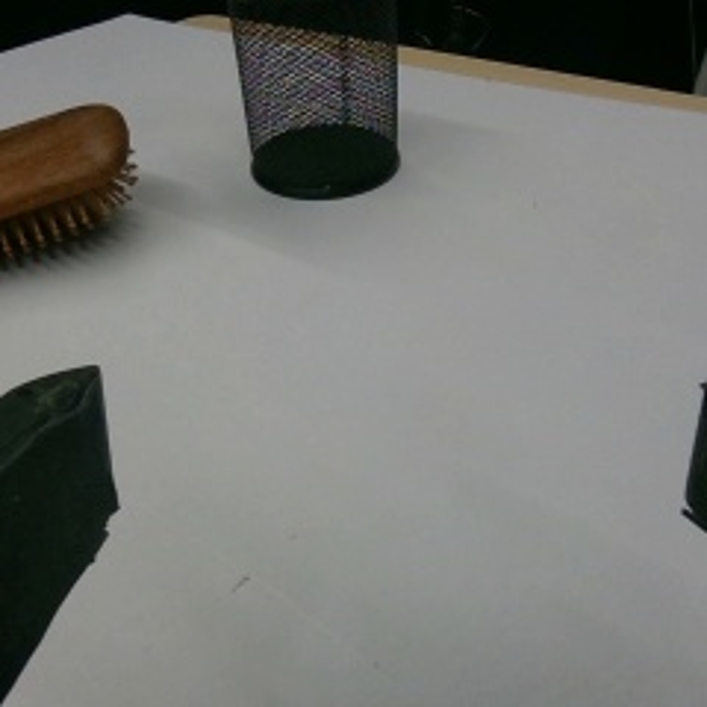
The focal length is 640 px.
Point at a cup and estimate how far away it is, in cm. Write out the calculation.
Pixel: (322, 101)
Opposite edges: (241, 100), (394, 97)
Span in the image = √((394 − 241)² + (100 − 97)²) = 153 px
Physical span ≈ 7.6 cm
Distance = focal length × physical span ÷ span in the image = 640 × 7.6 ÷ 153 = 31.8 cm
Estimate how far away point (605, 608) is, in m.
0.162
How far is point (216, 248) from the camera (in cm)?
30.1
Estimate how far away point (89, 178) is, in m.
0.285
